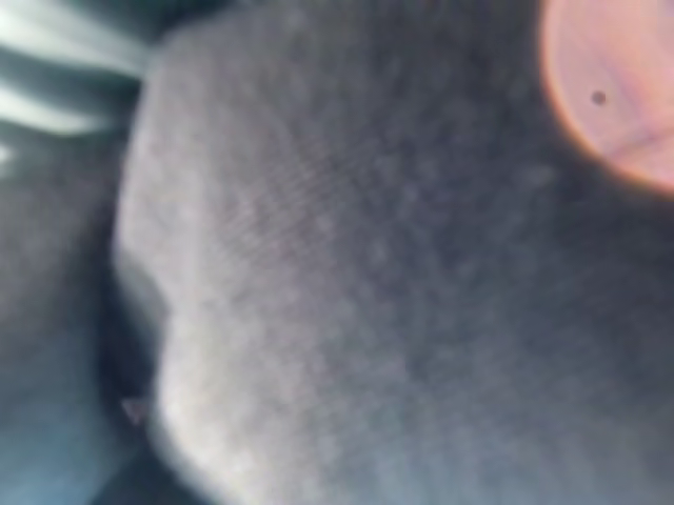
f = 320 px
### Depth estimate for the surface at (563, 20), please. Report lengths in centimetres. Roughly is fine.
I'd say 4 cm.

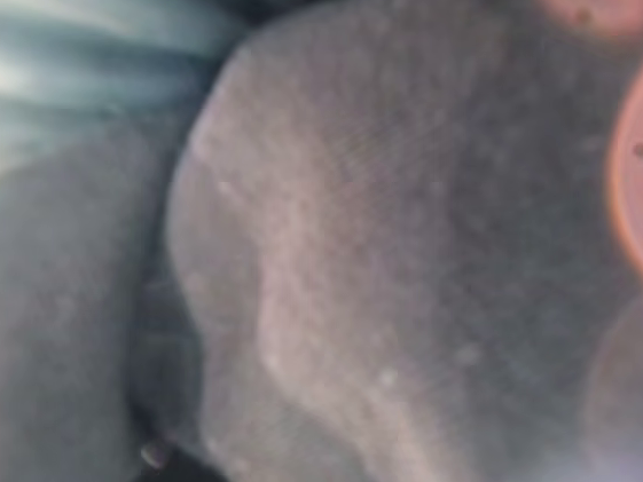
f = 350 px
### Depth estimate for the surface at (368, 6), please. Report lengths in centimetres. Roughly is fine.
I'd say 6 cm.

